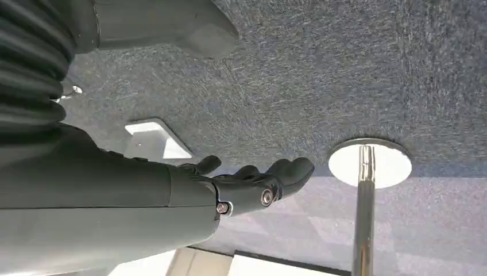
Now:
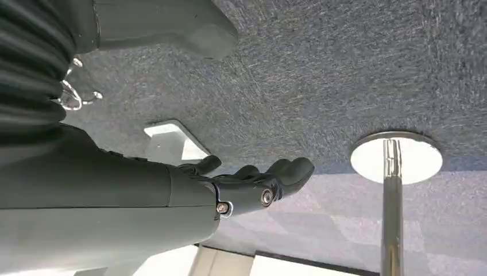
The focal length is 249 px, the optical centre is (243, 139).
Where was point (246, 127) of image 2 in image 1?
[228, 129]
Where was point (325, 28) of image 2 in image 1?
[308, 37]
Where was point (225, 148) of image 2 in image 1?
[208, 148]
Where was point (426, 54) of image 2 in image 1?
[399, 68]
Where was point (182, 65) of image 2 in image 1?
[166, 65]
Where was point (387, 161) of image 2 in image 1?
[362, 166]
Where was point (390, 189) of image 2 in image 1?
[363, 192]
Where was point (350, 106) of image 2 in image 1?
[329, 113]
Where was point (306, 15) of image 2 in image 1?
[290, 24]
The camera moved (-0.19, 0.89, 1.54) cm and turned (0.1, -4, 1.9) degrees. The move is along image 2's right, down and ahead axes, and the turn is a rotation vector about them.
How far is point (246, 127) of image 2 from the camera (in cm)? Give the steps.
Same point in image 1: (228, 129)
Lens distortion: small
Without the rotation = (228, 129) rotated by (-0.1, 4, -1.9) degrees = (245, 130)
Parallax in y = 130 - 127 = 3 px, too small to triangulate
Depth by eye ≈ 107.8 cm
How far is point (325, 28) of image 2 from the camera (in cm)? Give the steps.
Same point in image 1: (308, 37)
Lens distortion: small
Without the rotation = (308, 37) rotated by (-0.1, 4, -1.9) degrees = (323, 33)
Parallax in y = 33 - 28 = 5 px, too small to triangulate
Depth by eye ≈ 65.5 cm
